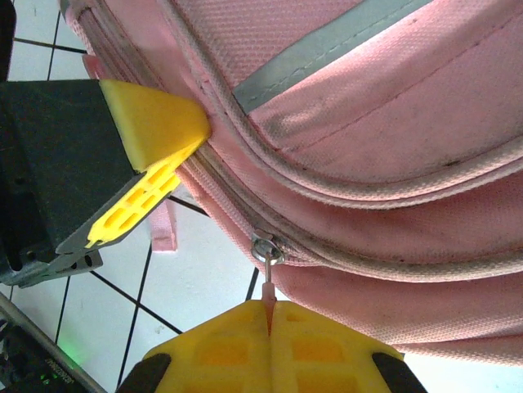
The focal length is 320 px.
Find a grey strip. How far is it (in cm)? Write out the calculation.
Position in the image: (328, 49)
Opposite edges: (320, 28), (338, 57)
Apparent size = √((338 − 320)² + (57 − 28)²) = 34 px
Real size ≈ 1.1 cm
Distance from the camera = focal length × real size / apparent size = 320 × 1.1 / 34 = 10.4 cm
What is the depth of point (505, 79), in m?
0.096
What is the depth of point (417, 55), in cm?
10.3
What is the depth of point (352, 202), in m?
0.112
